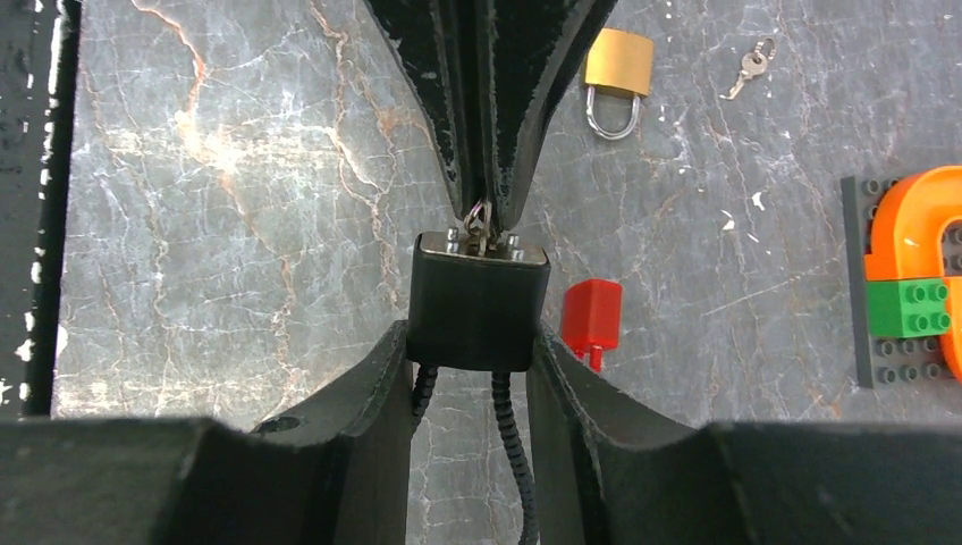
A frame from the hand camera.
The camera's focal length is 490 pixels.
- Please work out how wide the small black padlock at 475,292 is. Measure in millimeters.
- 32 mm
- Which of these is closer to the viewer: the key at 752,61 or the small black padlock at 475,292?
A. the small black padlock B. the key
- A. the small black padlock
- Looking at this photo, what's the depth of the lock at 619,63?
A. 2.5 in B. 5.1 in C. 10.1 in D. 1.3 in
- C. 10.1 in
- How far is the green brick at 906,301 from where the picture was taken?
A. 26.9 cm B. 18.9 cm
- A. 26.9 cm
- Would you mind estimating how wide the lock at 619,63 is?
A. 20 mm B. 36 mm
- B. 36 mm
